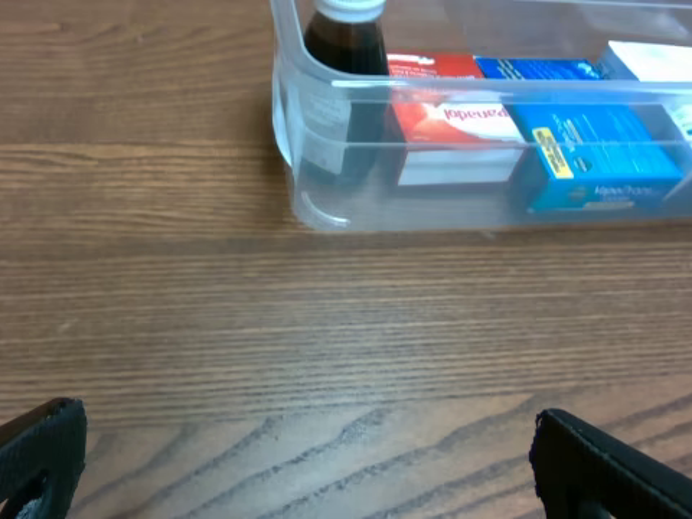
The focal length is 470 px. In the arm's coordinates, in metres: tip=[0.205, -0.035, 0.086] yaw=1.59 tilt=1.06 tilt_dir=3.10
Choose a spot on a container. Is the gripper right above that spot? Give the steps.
Container: at (531, 29)
Going straight down, the gripper lands at: (273, 496)
Gap right in the picture ≈ 0.144 m
Gap up in the picture ≈ 0.259 m
Picture right, in the arm's axes = (cos(yaw), sin(yaw)) = (cos(1.59), sin(1.59)) = (-0.019, 1.000)
Picture up, in the arm's axes = (-sin(yaw), cos(yaw)) = (-1.000, -0.019)
Move = gap right × picture right + gap up × picture up = 0.144 × (-0.019, 1.000) + 0.259 × (-1.000, -0.019) = (-0.262, 0.139) m
Target = tip + move = (0.205, -0.035) + (-0.262, 0.139) = (-0.057, 0.104) m
Length of the move = √((-0.262)² + 0.139²) = 0.297 m
Lined up (within 0.02 m)? 0.297 ≥ 0.02, so no
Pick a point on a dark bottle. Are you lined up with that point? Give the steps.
Dark bottle: at (342, 36)
Going straight down, the gripper lands at: (273, 496)
Gap right in the picture ≈ 0.015 m
Gap up in the picture ≈ 0.165 m
Picture right, in the arm's axes = (cos(yaw), sin(yaw)) = (cos(1.59), sin(1.59)) = (-0.019, 1.000)
Picture up, in the arm's axes = (-sin(yaw), cos(yaw)) = (-1.000, -0.019)
Move = gap right × picture right + gap up × picture up = 0.015 × (-0.019, 1.000) + 0.165 × (-1.000, -0.019) = (-0.165, 0.012) m
Target = tip + move = (0.205, -0.035) + (-0.165, 0.012) = (0.040, -0.023) m
Length of the move = √((-0.165)² + 0.012²) = 0.165 m
Lined up (within 0.02 m)? 0.165 ≥ 0.02, so no
